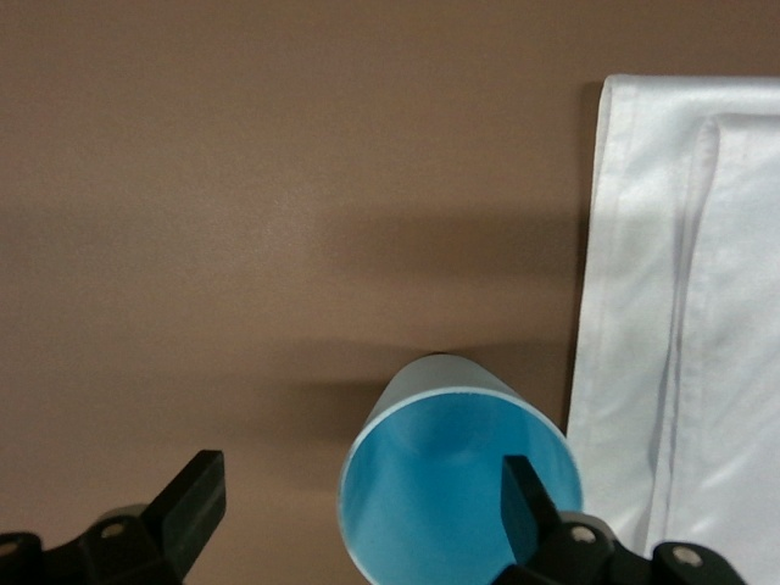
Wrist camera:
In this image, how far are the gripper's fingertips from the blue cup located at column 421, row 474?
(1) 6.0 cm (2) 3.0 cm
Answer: (1)
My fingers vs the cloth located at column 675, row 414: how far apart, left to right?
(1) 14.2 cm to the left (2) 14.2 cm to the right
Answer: (2)
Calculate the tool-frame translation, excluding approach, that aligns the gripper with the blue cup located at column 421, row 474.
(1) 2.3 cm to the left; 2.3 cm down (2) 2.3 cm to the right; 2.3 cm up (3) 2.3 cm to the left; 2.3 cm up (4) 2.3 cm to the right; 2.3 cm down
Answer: (4)
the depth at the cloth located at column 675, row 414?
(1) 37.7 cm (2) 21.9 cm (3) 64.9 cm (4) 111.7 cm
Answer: (2)
